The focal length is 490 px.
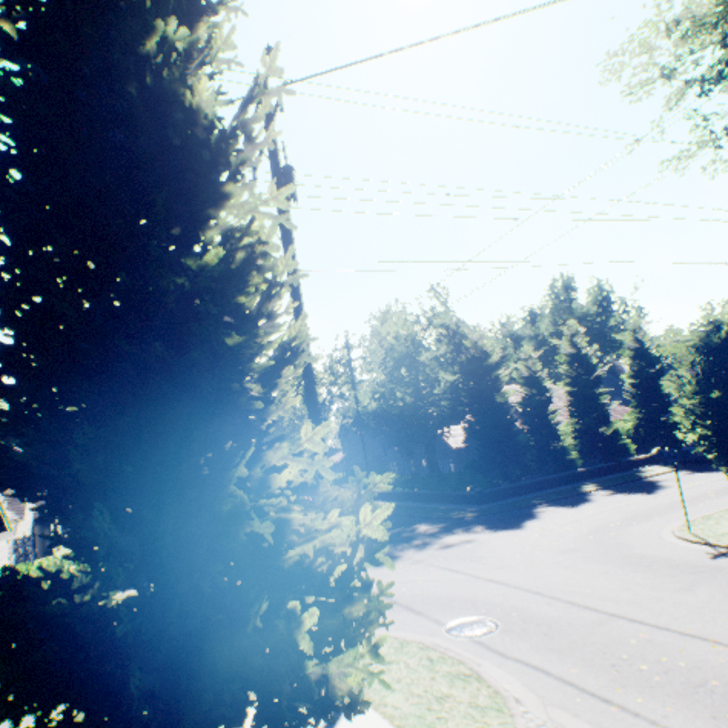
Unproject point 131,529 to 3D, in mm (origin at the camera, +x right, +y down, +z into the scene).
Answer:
(-2697, 1930, 5482)

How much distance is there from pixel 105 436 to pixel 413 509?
27.6 metres

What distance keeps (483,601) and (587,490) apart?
17.5 meters

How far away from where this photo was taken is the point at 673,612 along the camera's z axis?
30.7 ft

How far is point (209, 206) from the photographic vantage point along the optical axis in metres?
6.75

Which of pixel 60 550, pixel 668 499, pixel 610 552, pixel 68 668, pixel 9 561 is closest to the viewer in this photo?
pixel 68 668

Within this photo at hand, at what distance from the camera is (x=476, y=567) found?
14749mm

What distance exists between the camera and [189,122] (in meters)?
5.71

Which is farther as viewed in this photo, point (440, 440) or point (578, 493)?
point (440, 440)

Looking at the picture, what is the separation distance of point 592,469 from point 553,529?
1498cm

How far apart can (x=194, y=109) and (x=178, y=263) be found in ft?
5.76

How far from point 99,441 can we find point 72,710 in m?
2.37

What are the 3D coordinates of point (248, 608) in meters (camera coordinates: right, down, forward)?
(-1.08, 2.30, 4.37)

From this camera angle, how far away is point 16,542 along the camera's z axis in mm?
31355

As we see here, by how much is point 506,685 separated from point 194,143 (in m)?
8.84

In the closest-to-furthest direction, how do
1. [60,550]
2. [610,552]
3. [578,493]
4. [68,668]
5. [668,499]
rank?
[68,668] → [610,552] → [668,499] → [578,493] → [60,550]

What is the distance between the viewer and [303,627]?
383 centimetres

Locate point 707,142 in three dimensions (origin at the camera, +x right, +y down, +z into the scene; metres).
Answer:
(12.23, -7.79, 18.62)

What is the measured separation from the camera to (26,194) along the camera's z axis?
17.2 ft

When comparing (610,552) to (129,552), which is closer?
(129,552)

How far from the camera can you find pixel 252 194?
651 cm

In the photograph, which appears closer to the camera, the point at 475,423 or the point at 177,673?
the point at 177,673

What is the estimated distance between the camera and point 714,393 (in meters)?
12.2
